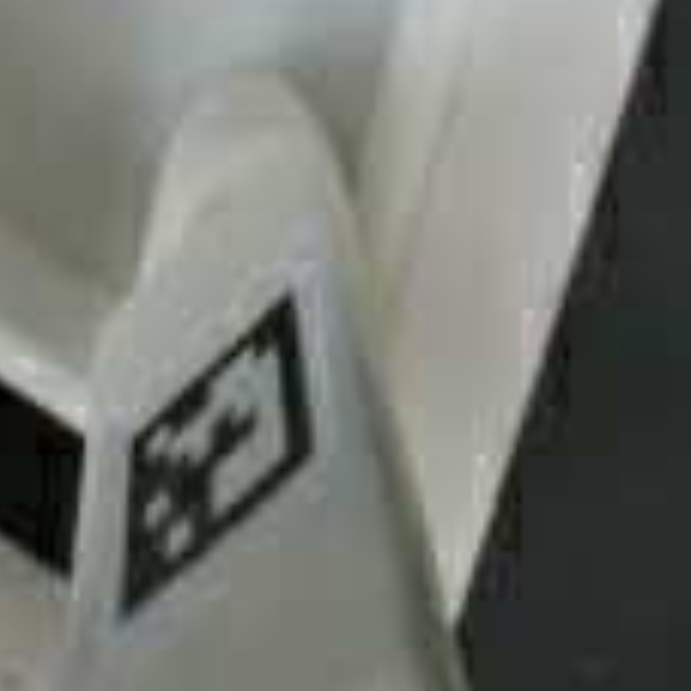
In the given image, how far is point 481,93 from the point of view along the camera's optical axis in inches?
5.07

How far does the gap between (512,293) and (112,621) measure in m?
0.068

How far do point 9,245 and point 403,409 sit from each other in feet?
0.208

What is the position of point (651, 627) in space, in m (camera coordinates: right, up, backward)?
(0.055, -0.029, -0.181)

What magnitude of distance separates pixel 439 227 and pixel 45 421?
0.072 metres

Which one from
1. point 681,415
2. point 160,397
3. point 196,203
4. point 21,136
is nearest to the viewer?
point 160,397

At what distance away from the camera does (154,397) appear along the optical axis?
0.104 metres

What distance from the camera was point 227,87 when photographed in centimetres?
14.8

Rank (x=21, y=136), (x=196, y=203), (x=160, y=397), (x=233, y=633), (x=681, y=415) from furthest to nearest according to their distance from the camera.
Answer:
(x=681, y=415), (x=21, y=136), (x=196, y=203), (x=160, y=397), (x=233, y=633)

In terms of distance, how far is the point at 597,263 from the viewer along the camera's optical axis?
166 mm

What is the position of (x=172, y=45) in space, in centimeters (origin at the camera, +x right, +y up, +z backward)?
(-2.7, 2.7, -14.9)

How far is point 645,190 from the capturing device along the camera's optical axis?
0.165m

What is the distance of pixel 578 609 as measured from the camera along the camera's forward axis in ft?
0.588

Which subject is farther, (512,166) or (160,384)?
(512,166)

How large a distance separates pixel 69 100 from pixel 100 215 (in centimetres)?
1.1

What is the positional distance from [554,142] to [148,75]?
6.2 centimetres

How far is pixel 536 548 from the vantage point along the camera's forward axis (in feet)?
0.577

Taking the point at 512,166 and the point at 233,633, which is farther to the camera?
the point at 512,166

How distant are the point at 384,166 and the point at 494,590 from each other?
60mm

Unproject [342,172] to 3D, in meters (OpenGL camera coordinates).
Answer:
(-0.001, 0.016, -0.155)

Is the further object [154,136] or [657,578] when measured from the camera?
[657,578]

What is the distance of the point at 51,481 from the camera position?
0.535ft

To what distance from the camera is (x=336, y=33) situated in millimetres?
151
